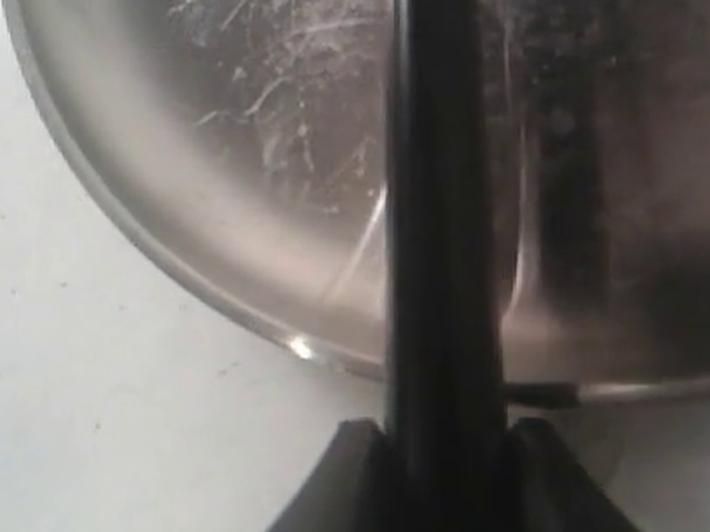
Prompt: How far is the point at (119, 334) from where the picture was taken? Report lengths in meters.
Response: 0.176 m

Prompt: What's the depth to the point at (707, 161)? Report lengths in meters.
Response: 0.122 m

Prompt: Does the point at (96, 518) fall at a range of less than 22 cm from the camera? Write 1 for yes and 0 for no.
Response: 1

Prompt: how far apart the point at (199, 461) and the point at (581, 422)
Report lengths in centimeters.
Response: 7.2 cm

